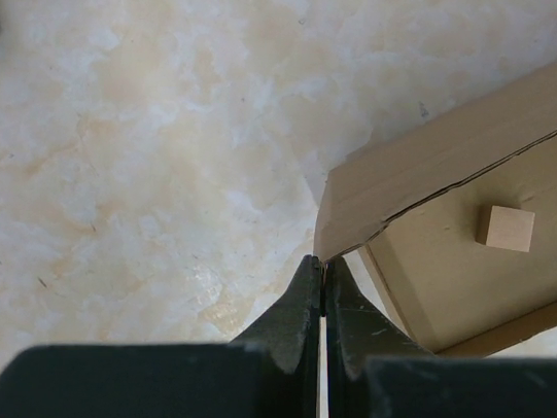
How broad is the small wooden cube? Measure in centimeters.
approximately 3.0 cm
